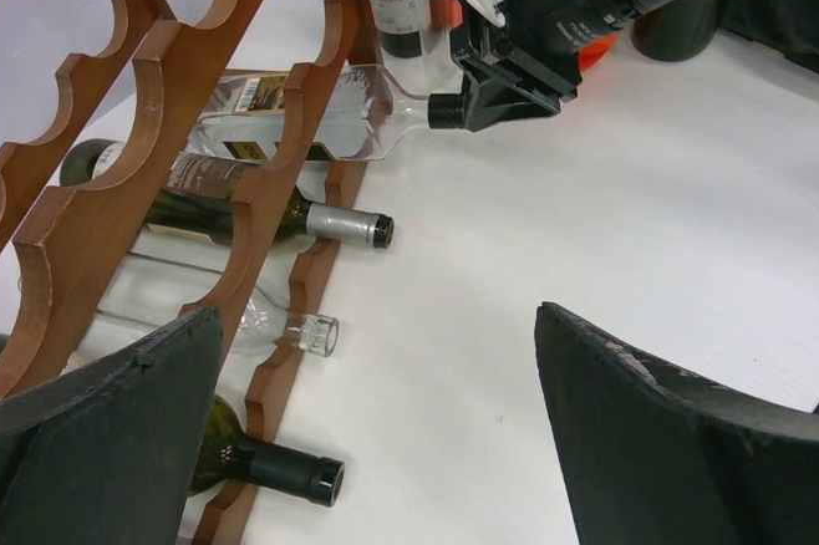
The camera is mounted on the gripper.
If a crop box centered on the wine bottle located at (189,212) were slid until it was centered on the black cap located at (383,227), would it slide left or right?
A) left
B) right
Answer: B)
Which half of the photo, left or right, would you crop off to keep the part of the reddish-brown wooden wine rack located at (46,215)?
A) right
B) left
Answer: A)
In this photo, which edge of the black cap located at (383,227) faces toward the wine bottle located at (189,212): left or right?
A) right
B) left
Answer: B)
